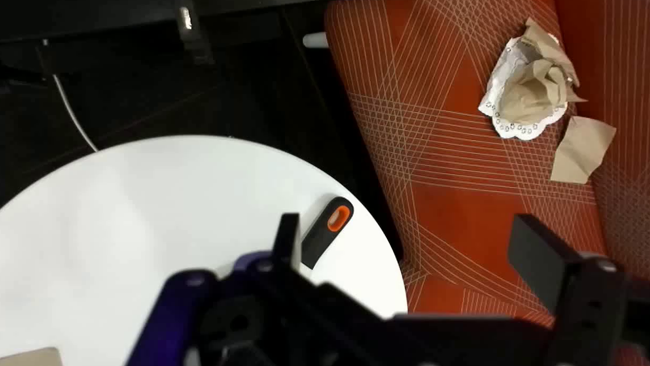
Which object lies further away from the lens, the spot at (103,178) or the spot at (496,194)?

The spot at (496,194)

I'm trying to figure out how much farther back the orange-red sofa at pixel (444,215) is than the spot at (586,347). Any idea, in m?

0.87 metres

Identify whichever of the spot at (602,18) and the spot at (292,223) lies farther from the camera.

The spot at (602,18)

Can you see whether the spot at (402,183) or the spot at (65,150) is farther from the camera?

The spot at (65,150)

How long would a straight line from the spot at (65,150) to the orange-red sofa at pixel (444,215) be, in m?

1.02 metres

